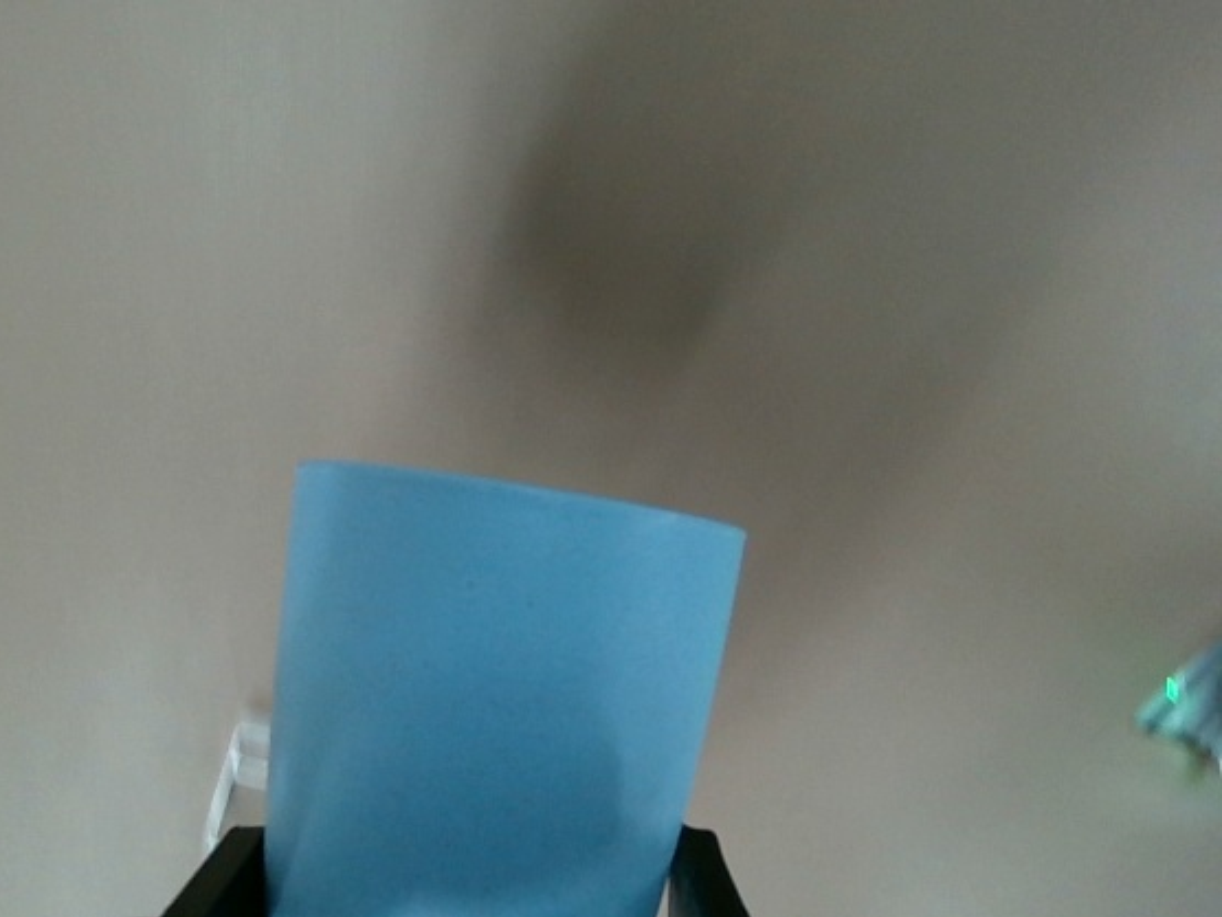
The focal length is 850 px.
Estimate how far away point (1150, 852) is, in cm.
59.7
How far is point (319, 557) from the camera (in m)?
0.13
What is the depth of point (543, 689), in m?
0.12
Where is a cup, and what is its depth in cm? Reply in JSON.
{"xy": [502, 649], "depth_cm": 11.3}
